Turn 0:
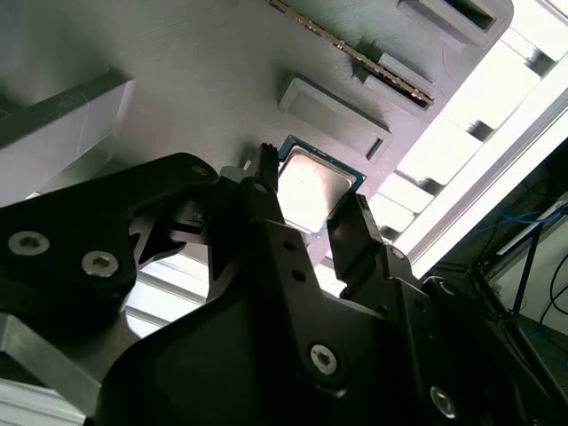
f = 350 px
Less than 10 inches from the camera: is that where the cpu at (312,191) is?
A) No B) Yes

B)

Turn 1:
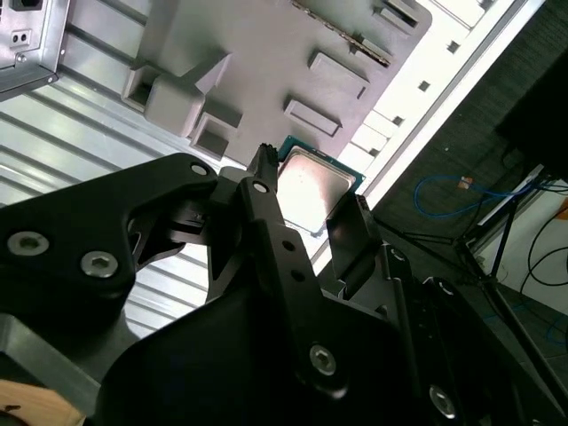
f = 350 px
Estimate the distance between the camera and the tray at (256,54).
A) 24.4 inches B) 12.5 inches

B)

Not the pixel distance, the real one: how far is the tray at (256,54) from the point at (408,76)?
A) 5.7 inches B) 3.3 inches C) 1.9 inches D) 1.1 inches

A)

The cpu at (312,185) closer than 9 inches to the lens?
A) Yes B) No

A)

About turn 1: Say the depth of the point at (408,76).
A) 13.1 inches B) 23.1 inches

A)

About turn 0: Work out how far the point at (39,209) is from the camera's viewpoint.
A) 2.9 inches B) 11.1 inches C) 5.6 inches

A)

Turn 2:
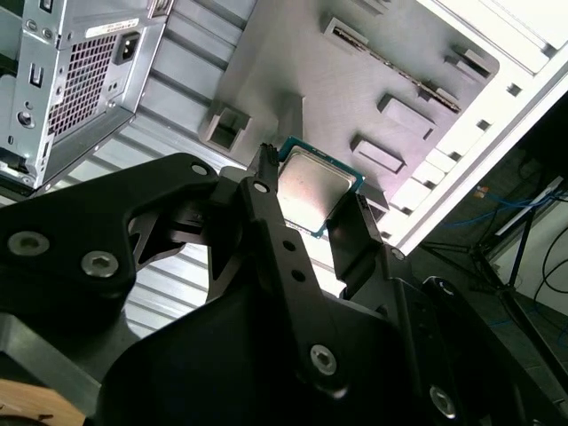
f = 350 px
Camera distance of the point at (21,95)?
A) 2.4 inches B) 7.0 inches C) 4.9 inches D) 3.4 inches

B)

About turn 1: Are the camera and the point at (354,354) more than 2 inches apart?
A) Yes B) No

A)

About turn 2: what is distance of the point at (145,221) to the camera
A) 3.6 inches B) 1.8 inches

A)

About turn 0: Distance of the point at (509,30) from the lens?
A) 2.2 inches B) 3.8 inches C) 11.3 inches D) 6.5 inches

D)

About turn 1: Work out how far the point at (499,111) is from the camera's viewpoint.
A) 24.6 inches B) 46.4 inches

B)

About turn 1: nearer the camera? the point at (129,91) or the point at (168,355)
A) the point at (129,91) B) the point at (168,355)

B)

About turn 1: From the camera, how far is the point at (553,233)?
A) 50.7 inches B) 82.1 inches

A)

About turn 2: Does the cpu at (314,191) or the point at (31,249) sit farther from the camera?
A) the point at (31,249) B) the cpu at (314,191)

B)

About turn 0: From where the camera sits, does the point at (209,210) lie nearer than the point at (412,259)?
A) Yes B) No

A)

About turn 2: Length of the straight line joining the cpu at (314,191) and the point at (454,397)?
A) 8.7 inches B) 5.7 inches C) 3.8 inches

C)

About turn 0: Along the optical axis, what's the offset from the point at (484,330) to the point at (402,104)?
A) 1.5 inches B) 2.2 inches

B)

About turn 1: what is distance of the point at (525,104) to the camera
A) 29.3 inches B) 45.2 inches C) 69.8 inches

B)

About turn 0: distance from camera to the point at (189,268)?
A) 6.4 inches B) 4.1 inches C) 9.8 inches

C)

